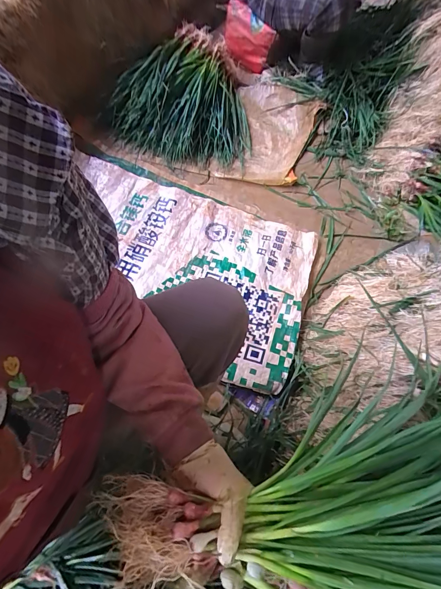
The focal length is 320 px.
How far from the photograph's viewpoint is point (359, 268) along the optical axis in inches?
36.62

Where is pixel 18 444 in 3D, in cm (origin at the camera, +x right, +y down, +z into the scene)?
(-12.8, 9.6, 20.6)

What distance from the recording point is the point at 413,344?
0.495m

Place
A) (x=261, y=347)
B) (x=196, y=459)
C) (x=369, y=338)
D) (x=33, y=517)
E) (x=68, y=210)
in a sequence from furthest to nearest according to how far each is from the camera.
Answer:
1. (x=261, y=347)
2. (x=369, y=338)
3. (x=196, y=459)
4. (x=33, y=517)
5. (x=68, y=210)

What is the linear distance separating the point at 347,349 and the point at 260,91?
1087 millimetres

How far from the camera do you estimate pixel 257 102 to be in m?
1.304

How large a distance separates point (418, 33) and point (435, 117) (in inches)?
10.26

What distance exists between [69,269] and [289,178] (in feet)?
3.387

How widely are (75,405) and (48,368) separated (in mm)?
52

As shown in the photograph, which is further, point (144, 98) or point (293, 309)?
point (144, 98)

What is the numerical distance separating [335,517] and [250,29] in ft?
5.482

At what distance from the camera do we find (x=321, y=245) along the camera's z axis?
3.330ft

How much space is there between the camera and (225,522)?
30.2 cm

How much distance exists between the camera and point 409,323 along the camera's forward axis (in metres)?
0.546

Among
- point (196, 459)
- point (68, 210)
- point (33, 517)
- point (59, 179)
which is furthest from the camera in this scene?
point (196, 459)

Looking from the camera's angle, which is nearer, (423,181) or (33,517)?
(33,517)

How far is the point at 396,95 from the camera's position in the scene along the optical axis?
3.443 ft

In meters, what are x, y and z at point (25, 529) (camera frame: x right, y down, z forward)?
(-0.156, 0.188, 0.258)

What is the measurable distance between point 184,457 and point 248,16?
1.633 m

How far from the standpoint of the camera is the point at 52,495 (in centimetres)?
28.5

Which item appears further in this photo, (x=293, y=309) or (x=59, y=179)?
(x=293, y=309)

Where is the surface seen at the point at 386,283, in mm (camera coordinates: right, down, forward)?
(405, -28, 788)

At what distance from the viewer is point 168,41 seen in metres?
1.312
